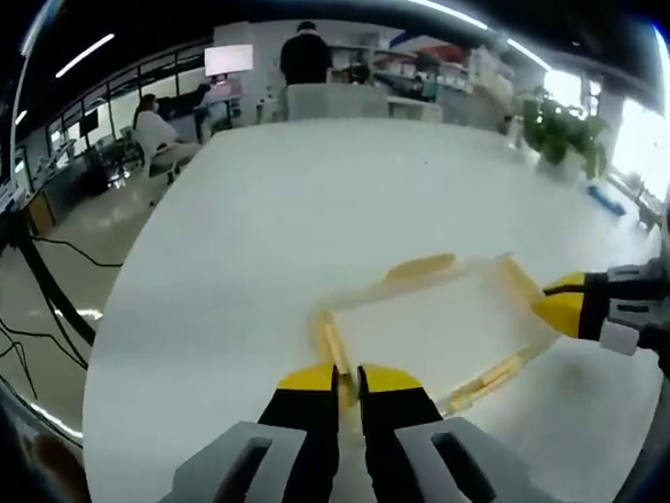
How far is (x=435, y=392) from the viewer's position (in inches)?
4.74

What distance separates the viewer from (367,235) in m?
0.248

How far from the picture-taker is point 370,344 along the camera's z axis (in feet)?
0.502

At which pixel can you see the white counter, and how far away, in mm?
(282, 204), 305 mm

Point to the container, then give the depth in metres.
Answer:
(431, 331), 0.158 metres

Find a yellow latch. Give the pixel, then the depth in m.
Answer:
[335,343], 0.151 m

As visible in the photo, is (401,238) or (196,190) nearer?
(401,238)

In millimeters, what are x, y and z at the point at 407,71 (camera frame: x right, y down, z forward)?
(1290, -3345, 3461)

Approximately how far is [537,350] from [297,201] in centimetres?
31.1

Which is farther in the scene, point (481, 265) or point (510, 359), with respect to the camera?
point (481, 265)

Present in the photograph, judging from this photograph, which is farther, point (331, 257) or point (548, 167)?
point (548, 167)

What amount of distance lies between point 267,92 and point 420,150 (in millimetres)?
3557

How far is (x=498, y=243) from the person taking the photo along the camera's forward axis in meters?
0.237

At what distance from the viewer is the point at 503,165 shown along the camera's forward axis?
1.657ft

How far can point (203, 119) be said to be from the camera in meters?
2.658

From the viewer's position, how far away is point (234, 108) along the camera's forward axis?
299.5 centimetres

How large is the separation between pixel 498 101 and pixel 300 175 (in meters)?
1.473

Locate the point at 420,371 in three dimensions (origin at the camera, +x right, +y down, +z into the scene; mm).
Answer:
(54, 77, 135)

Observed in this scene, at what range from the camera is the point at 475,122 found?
49.23 inches

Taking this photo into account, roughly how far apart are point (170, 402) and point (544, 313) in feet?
0.949
